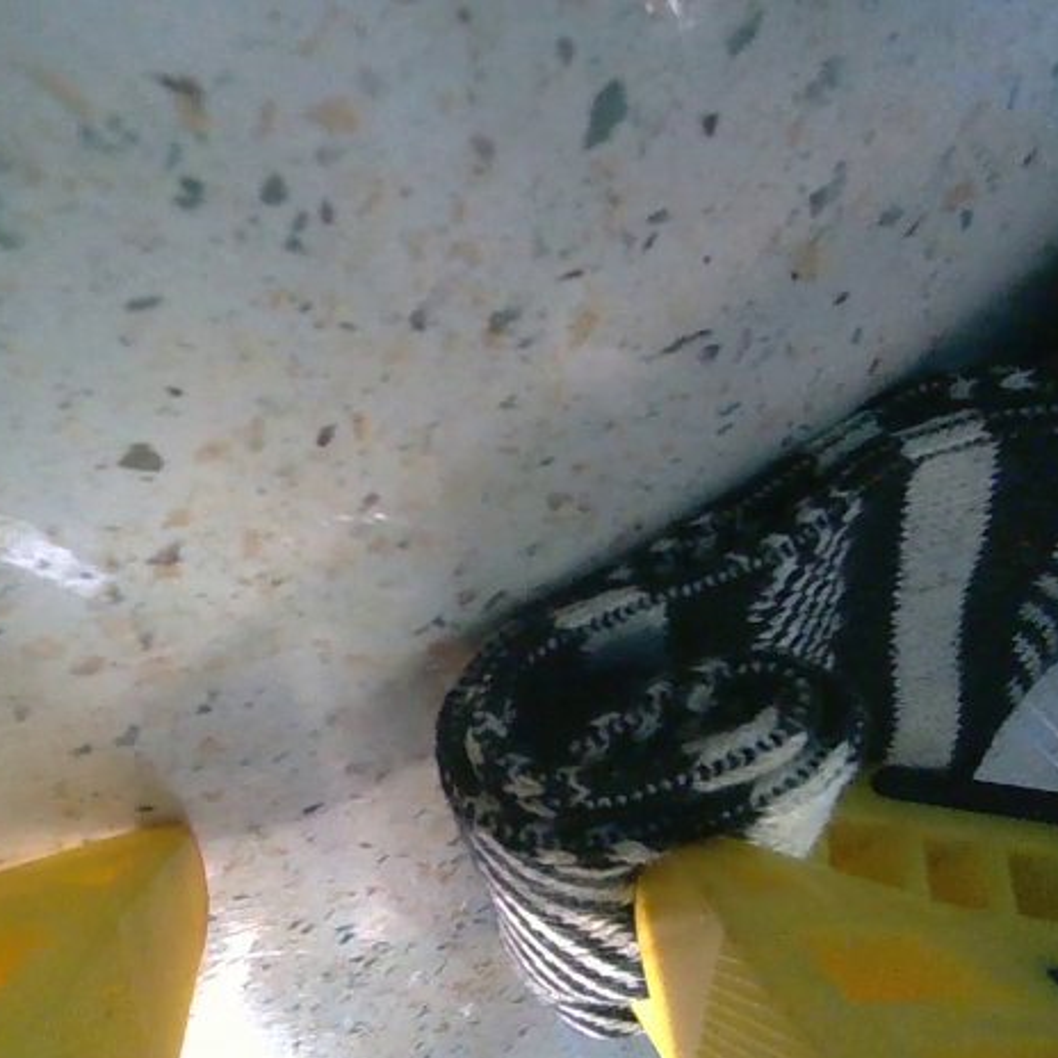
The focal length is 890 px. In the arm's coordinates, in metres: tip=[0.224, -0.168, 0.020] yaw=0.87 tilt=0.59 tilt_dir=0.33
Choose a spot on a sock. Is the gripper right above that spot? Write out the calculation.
Sock: pixel (860, 605)
Where the gripper would land: (365, 781)
Gap right in the picture ≈ 0.060 m
Gap up in the picture ≈ 0.009 m
Picture right, in the arm's axes = (cos(yaw), sin(yaw)) = (cos(0.87), sin(0.87)) = (0.645, 0.764)
Picture up, in the arm's axes = (-sin(yaw), cos(yaw)) = (-0.764, 0.645)
Move = gap right × picture right + gap up × picture up = 0.060 × (0.645, 0.764) + 0.009 × (-0.764, 0.645) = (0.032, 0.052) m
New position = tip + move = (0.224, -0.168) + (0.032, 0.052) = (0.256, -0.116) m
Distance to move = √(0.032² + 0.052²) = 0.061 m
Lined up (within 0.02 m)? 0.061 ≥ 0.02, so no
